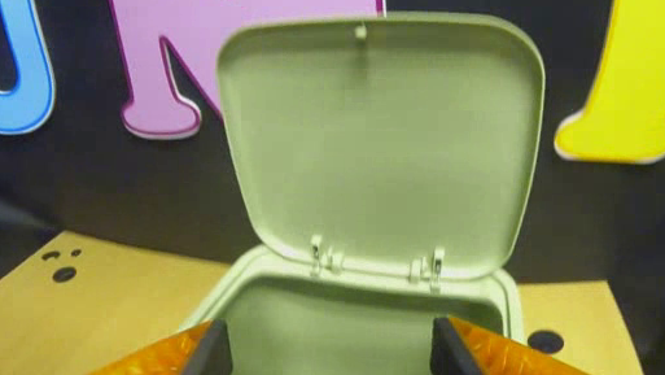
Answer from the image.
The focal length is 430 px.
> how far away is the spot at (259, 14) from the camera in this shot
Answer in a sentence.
The spot at (259, 14) is at a depth of 14.1 in.
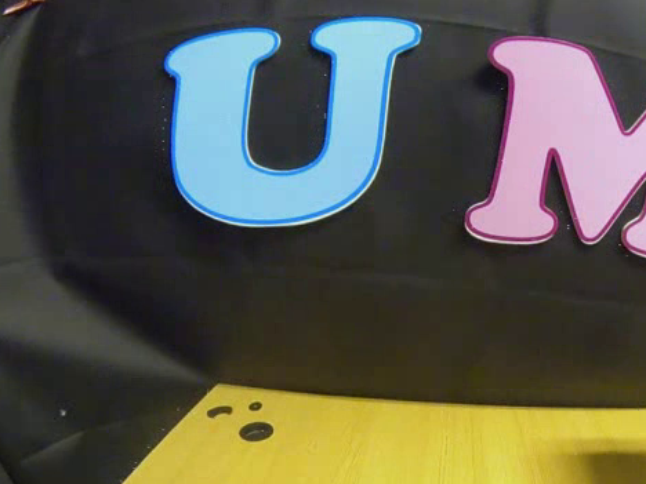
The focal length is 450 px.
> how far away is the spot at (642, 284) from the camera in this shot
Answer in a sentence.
The spot at (642, 284) is at a depth of 18.1 in.
